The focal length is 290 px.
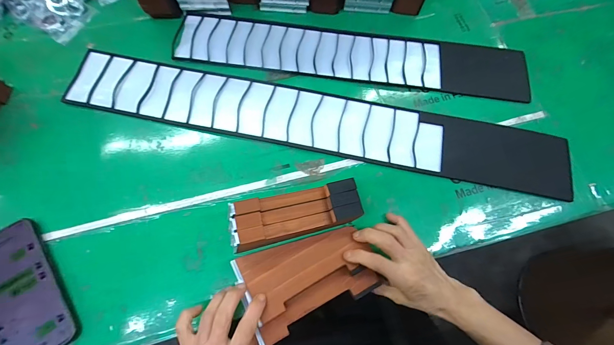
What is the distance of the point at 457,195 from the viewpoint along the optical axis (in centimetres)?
40.4

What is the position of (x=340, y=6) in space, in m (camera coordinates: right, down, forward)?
(0.057, -0.285, 0.495)

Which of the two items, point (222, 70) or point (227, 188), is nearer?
point (227, 188)

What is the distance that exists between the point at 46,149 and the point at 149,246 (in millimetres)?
211

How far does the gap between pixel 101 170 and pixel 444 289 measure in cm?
46.4

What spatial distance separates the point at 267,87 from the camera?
1.453 ft

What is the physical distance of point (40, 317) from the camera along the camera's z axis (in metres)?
0.328

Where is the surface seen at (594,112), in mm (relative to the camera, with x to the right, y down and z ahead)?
(459, -97, 461)

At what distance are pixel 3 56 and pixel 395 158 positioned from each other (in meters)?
0.641

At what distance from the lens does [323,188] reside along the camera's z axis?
35.5 centimetres

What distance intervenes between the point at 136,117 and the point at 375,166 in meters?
0.352

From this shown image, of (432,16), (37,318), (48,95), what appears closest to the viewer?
(37,318)

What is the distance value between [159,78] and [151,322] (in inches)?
13.35

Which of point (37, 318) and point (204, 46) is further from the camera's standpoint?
point (204, 46)

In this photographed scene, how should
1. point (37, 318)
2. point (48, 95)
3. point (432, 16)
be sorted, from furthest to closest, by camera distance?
point (432, 16) > point (48, 95) > point (37, 318)

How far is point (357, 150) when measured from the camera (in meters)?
0.416

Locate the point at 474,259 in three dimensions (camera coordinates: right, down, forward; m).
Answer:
(0.586, 0.305, 1.011)

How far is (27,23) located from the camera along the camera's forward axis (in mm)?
470

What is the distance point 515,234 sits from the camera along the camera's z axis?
1.267 ft

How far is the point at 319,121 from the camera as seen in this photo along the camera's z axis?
427 millimetres

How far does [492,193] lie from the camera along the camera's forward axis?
15.89 inches

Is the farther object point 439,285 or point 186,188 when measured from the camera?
point 186,188

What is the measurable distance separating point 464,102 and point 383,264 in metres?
0.290
